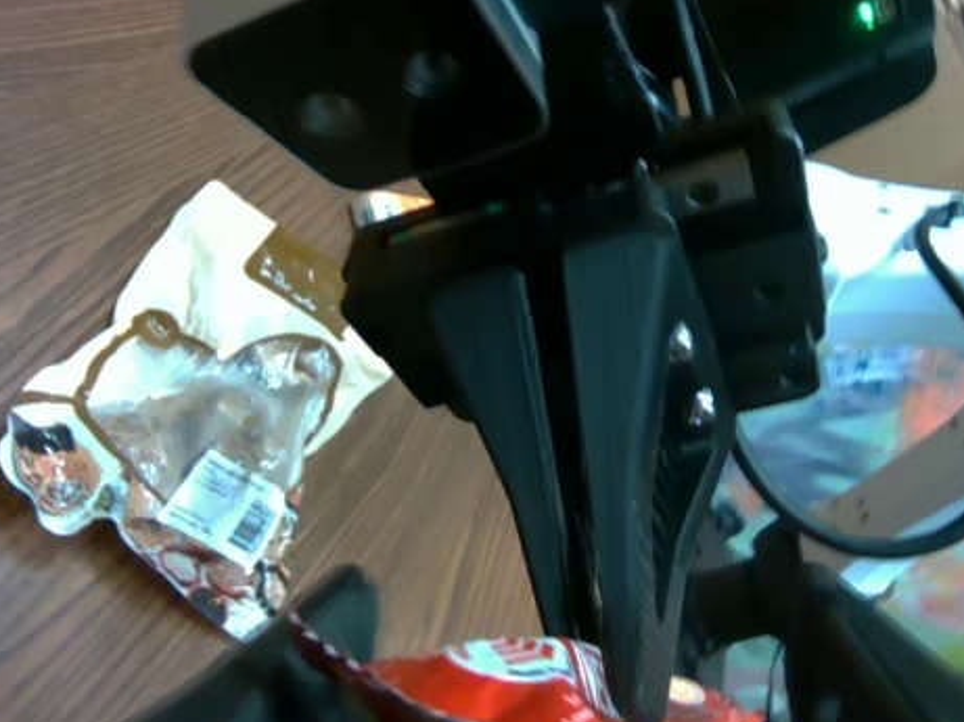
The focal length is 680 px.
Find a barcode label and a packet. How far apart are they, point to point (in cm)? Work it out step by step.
Barcode label: pixel (226, 505), depth ≈ 32.3 cm
Packet: pixel (166, 430), depth ≈ 31.9 cm
Gap in the image plane ≈ 4.5 cm
Depth gap = 32.3 - 31.9 = 0.4 cm
Distance = √(gap in the image plane² + depth gap²) = √(4.5² + 0.4²) = 4.5 cm
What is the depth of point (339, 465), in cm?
41.2
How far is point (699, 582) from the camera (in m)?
0.582
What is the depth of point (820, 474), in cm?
105.3
